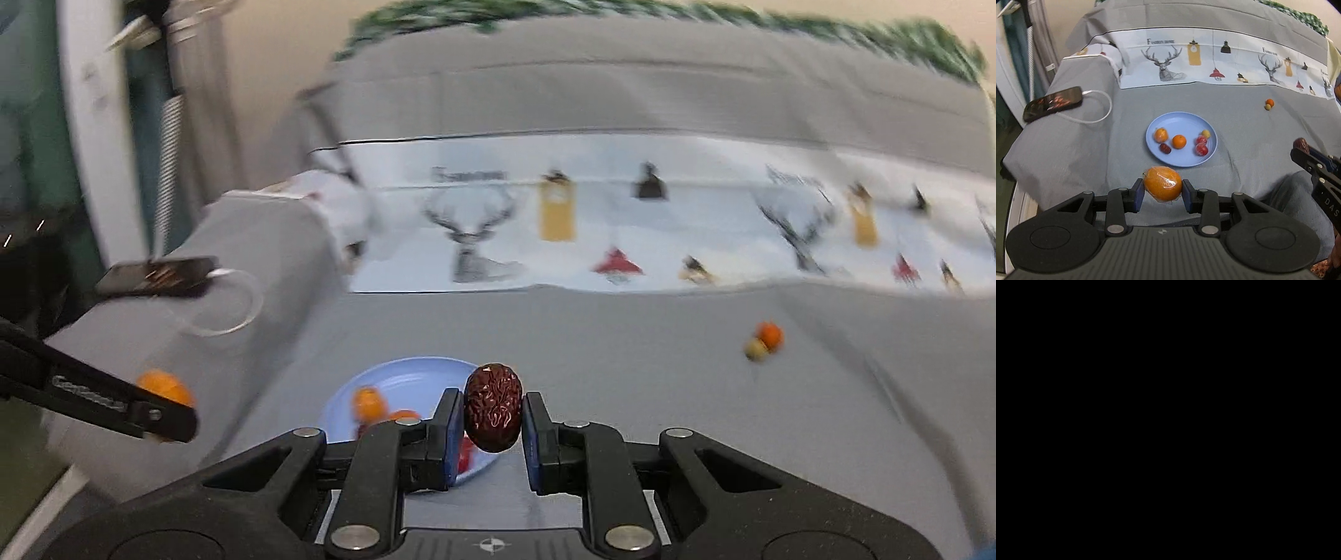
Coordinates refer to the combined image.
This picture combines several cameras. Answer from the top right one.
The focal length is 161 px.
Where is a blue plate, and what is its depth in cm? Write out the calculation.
Location: (1168, 160)
Edges: (1146, 129), (1216, 149)
Size in the image = √((1216 − 1146)² + (149 − 129)²) = 73 px
Actual size ≈ 20.3 cm
Distance from the camera = focal length × actual size ÷ size in the image = 161 × 20.3 ÷ 73 = 44.8 cm
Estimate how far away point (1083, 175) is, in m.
0.280
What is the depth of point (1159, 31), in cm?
60.8
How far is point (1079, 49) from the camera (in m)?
0.627
